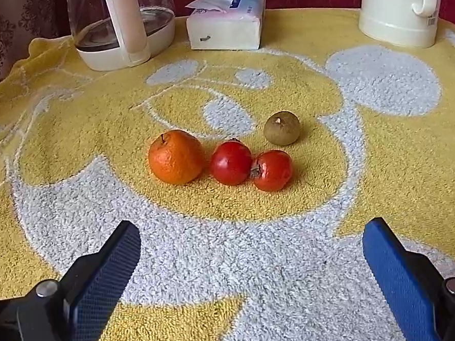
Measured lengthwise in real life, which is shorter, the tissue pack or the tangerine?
the tangerine
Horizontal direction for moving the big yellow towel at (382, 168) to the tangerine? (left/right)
left
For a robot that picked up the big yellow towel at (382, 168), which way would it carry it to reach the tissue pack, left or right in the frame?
left
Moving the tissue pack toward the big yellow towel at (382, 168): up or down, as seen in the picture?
down
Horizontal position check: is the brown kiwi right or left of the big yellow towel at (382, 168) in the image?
left
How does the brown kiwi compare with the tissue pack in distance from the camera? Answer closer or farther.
closer
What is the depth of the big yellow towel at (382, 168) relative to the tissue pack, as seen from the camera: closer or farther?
closer
